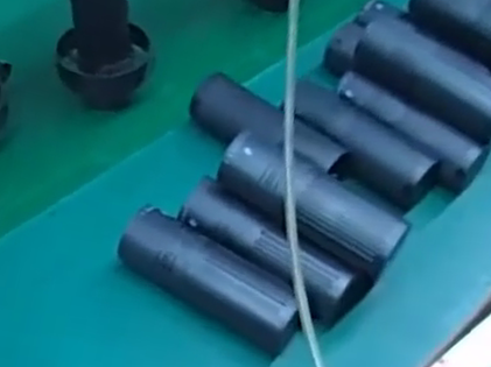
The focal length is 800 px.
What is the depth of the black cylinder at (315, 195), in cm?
67.1
